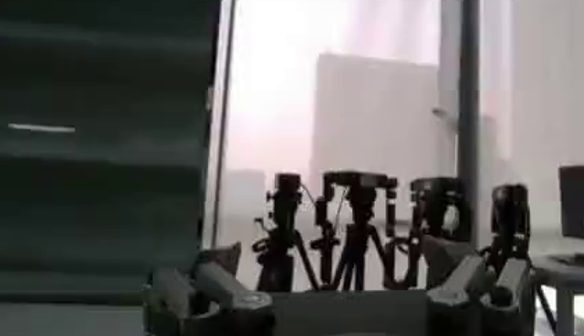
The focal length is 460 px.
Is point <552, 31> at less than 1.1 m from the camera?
No
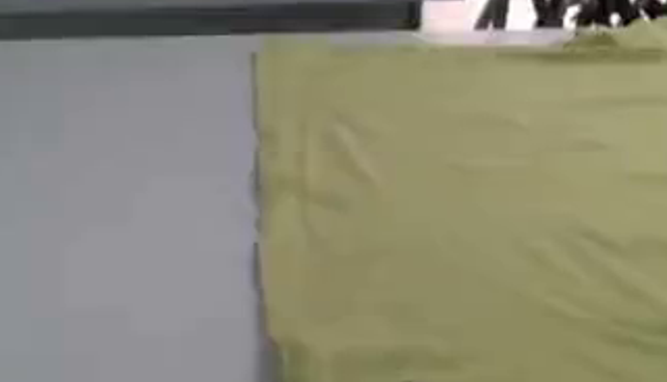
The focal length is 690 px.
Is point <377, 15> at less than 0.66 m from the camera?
No
